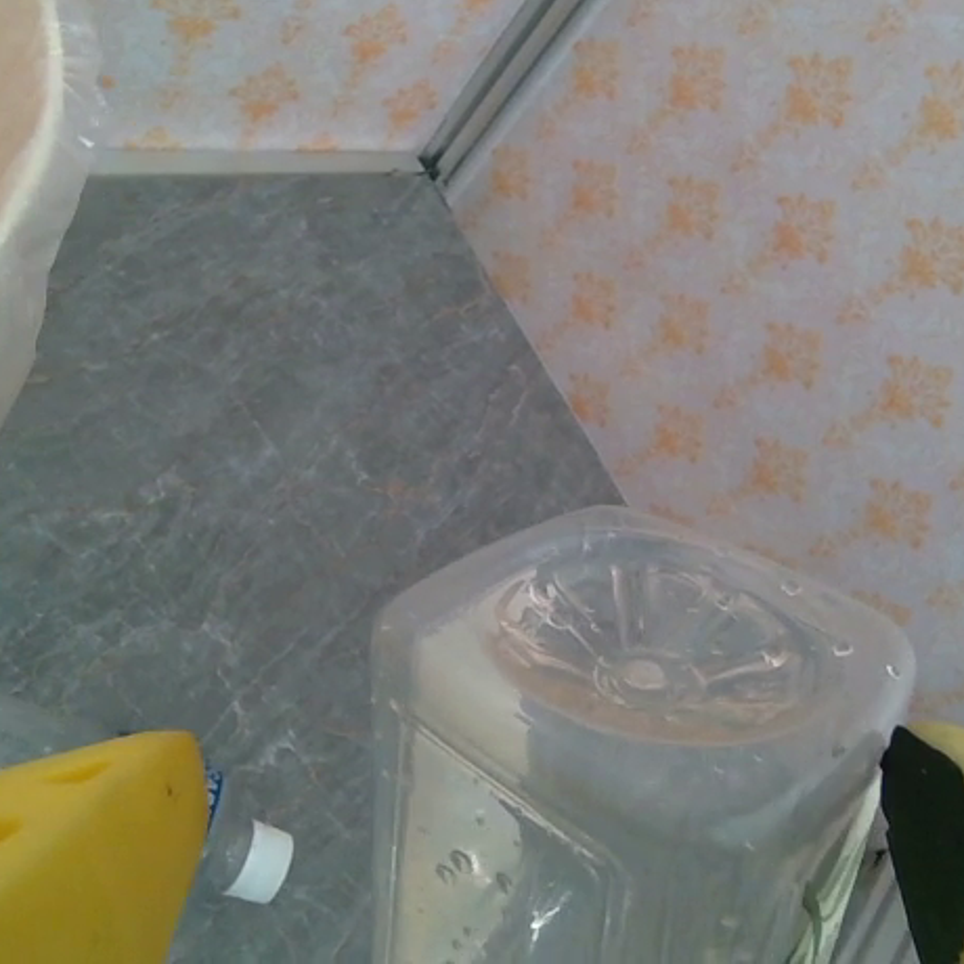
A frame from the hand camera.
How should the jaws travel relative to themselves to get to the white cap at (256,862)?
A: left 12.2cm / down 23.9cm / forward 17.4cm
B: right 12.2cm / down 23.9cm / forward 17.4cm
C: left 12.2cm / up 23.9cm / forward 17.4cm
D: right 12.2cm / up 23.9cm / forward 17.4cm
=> A
